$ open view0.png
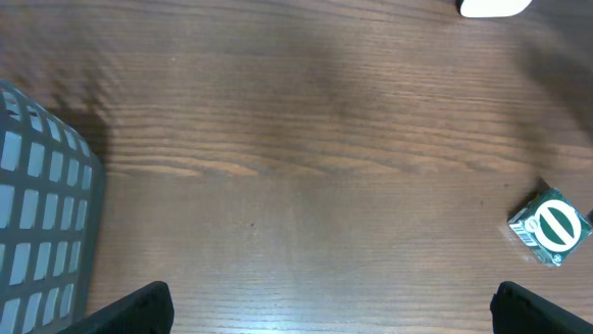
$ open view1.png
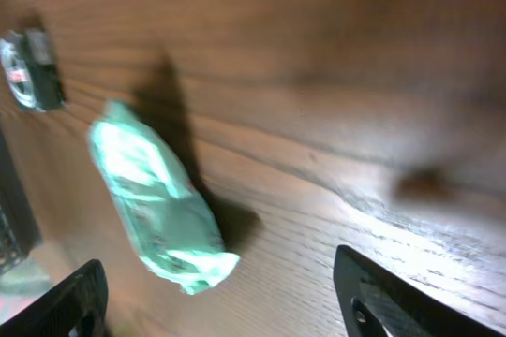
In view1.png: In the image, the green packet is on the left.
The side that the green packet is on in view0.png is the right.
